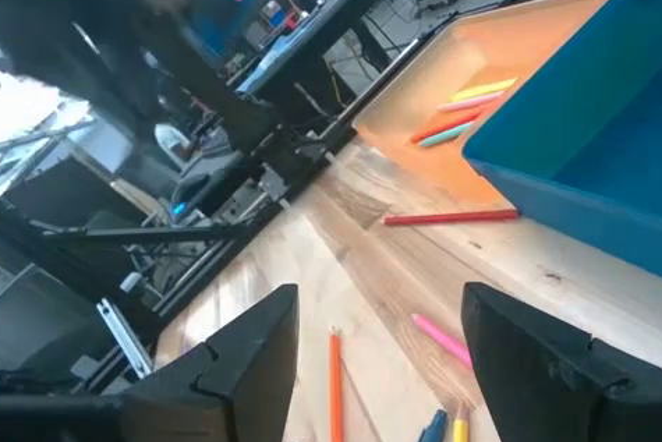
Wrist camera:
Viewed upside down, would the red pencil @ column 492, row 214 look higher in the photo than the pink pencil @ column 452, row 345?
no

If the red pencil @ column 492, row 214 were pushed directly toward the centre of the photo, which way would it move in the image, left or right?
left

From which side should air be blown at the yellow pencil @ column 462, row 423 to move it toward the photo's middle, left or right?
right

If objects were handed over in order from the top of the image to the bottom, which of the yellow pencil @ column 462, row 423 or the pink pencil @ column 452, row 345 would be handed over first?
the pink pencil

